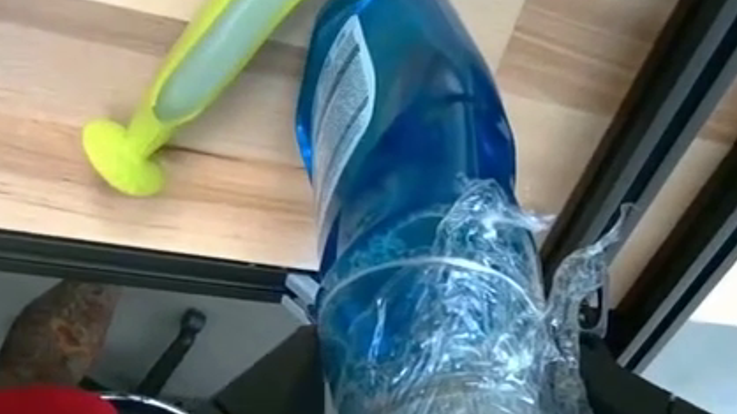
From the look of it, the yellow-green brush handle near [228, 44] is 16.8 centimeters from the camera.
In the real scene, the blue-liquid bottle near [402, 162] and the yellow-green brush handle near [228, 44] are separated by 8.7 centimeters, point to point.
The camera's distance to the surface at [462, 381] comes out to 7.6 centimeters.
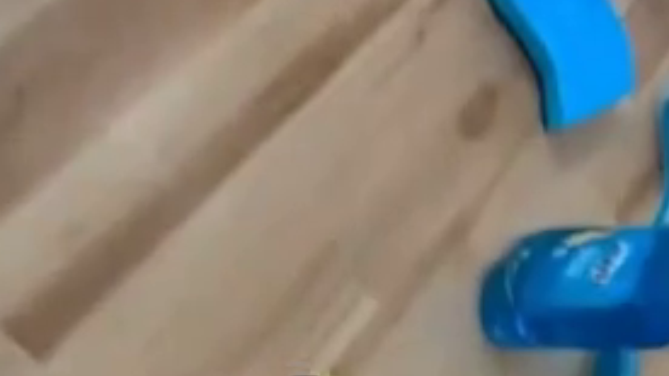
From the look of it, the surface at [430, 47] is 38.3 centimeters from the camera.
In the real scene, the surface at [306, 151] and the surface at [144, 365] are separated by 11.1 centimeters, point to point.
The camera's distance to the surface at [119, 348] comes out to 29.1 centimeters.
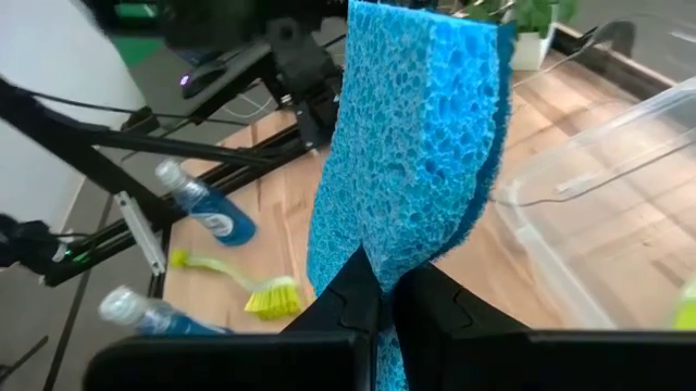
From the look of it, the sponge near [375, 255] is 8.4 centimeters from the camera.
In the real scene, the surface at [645, 114] and the sponge near [375, 255] are separated by 27.5 centimeters, point to point.
The camera's distance to the surface at [301, 73] comes out to 53.7 centimeters.
